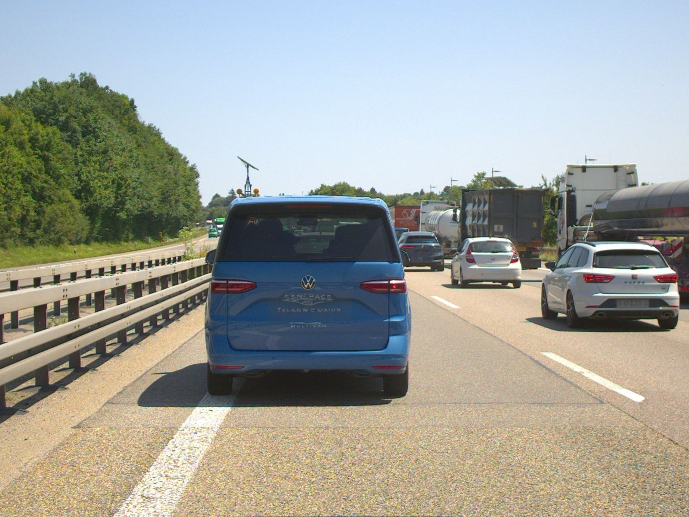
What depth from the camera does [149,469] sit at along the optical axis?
31.2ft

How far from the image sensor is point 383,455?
33.6 feet

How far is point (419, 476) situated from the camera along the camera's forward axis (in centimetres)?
932

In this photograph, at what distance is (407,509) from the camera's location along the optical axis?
8.18m

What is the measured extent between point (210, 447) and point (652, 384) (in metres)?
6.16

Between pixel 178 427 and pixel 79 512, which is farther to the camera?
pixel 178 427

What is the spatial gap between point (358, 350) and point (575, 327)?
12.2 meters

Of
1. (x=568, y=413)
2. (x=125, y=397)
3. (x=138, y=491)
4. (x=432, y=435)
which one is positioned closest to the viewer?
(x=138, y=491)

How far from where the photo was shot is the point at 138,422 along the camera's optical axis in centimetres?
1194

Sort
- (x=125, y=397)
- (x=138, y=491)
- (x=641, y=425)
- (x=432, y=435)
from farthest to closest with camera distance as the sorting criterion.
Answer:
(x=125, y=397) → (x=641, y=425) → (x=432, y=435) → (x=138, y=491)

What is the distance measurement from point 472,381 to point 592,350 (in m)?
4.77

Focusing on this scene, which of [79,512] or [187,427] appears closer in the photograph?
[79,512]

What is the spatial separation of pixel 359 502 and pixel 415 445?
2.36 meters

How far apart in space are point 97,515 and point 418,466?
249 centimetres

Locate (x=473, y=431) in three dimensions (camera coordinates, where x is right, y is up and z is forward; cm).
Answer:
(100, -134, 1150)

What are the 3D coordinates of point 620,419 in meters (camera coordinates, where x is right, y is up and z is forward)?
(2.29, -1.33, 12.28)

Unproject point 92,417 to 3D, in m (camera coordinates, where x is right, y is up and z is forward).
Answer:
(-2.10, -1.32, 12.28)

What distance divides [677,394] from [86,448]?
619 centimetres

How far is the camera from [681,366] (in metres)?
17.3

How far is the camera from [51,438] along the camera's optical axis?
36.3 ft

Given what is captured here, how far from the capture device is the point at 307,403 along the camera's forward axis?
13349 mm

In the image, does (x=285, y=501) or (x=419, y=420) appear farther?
(x=419, y=420)

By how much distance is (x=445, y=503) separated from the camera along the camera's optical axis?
8.38m
